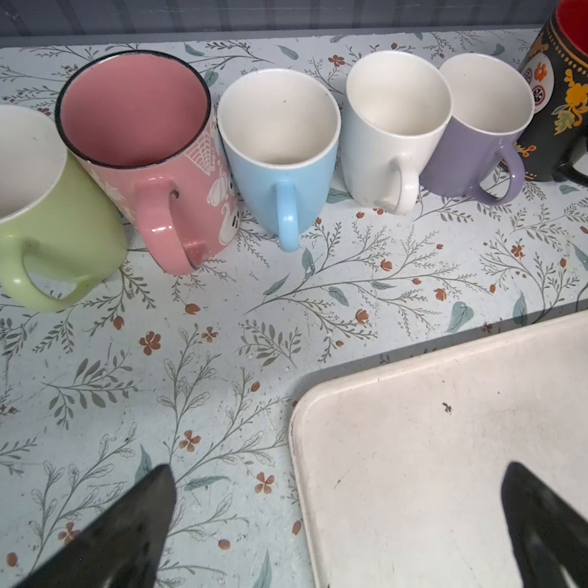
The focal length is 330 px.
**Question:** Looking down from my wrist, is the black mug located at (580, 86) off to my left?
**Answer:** nope

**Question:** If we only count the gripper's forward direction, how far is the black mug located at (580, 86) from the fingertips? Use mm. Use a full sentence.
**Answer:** Along the gripper's pointing direction, the black mug located at (580, 86) lies ahead of the fingertips by 246 mm.

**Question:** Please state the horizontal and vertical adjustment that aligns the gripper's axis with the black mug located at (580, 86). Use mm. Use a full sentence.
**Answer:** To center the black mug located at (580, 86) on the tool axis, the gripper moves 201 mm right and 109 mm up.

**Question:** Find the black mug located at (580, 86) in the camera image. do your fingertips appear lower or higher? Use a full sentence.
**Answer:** The fingertips are lower in the camera image.

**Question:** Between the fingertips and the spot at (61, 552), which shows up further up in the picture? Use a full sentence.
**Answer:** In the picture, the fingertips appear further up.

